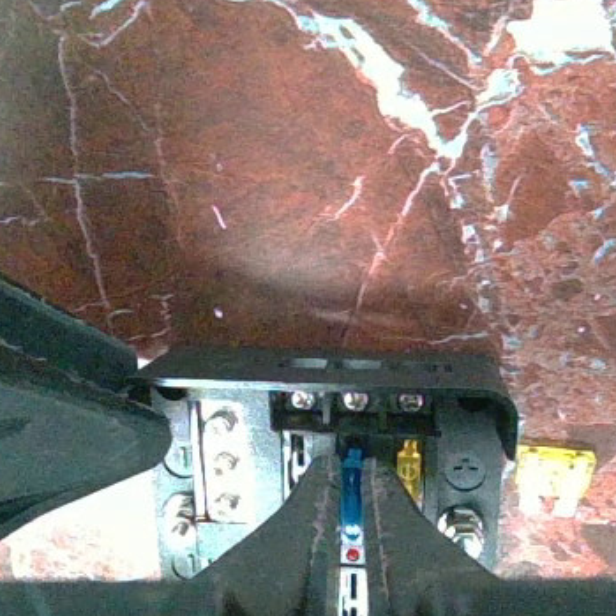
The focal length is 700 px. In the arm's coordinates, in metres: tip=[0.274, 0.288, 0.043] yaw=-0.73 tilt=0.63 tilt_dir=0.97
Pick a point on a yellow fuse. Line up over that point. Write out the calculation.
Yellow fuse: pixel (549, 472)
Where the gripper would land: (349, 427)
Offset right in the image ≈ 0.051 m
Offset up in the image ≈ -0.011 m
Image right, in the arm's axes = (cos(yaw), sin(yaw)) = (cos(-0.73), sin(-0.73)) = (0.745, -0.667)
Image up, in the arm's axes = (-sin(yaw), cos(yaw)) = (0.667, 0.745)
Move = offset right * image right + offset up * image up = 0.051 * (0.745, -0.667) + (-0.011) * (0.667, 0.745) = (0.031, -0.042) m
Goal = tip + move = (0.274, 0.288) + (0.031, -0.042) = (0.305, 0.246) m
Distance to move = sqrt(0.031^2 + (-0.042)^2) = 0.052 m
Already lined up (within 0.02 m)? 0.052 >= 0.02, so no
